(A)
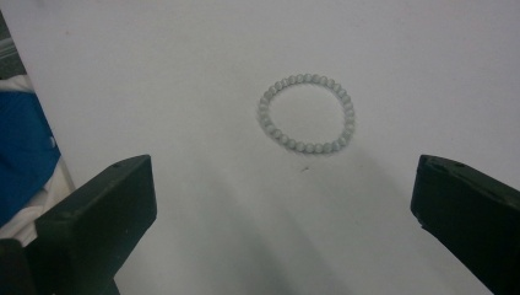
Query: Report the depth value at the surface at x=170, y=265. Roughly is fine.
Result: 14 centimeters
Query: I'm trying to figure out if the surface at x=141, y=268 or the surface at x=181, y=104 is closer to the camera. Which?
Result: The surface at x=141, y=268
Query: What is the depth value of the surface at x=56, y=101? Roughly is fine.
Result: 19 centimeters
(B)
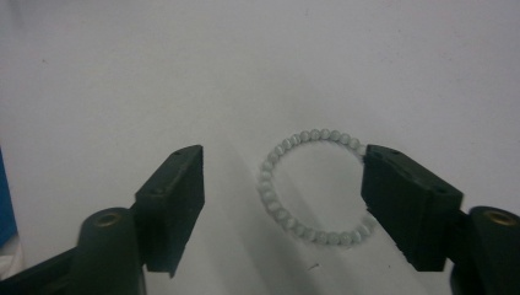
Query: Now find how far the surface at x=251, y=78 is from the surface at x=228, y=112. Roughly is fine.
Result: 3 centimeters
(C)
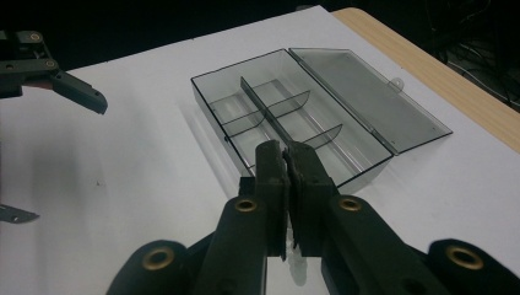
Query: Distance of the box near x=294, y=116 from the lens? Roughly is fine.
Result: 32 centimeters
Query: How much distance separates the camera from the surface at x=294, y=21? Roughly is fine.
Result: 45 centimeters
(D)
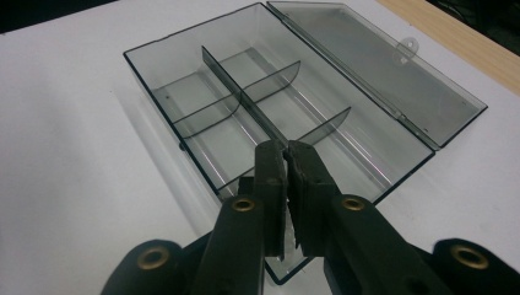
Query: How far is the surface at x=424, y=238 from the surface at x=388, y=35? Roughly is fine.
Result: 21 centimeters
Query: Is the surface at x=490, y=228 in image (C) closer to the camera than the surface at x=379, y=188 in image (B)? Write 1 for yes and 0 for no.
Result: 0
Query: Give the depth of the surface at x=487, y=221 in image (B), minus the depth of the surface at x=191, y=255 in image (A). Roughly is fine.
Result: -8 centimeters
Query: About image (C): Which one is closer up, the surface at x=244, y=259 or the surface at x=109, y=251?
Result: The surface at x=244, y=259
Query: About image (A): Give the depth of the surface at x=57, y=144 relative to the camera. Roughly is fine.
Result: 17 centimeters
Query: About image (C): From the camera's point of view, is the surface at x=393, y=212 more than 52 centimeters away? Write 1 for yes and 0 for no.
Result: 0
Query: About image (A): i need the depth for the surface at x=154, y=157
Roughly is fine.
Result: 17 centimeters
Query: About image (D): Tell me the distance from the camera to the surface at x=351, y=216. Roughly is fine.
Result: 7 centimeters
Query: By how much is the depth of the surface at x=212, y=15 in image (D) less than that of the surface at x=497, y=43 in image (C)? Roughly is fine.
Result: 106 centimeters
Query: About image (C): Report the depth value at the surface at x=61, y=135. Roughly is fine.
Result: 30 centimeters
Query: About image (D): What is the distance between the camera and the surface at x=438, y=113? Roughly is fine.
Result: 23 centimeters
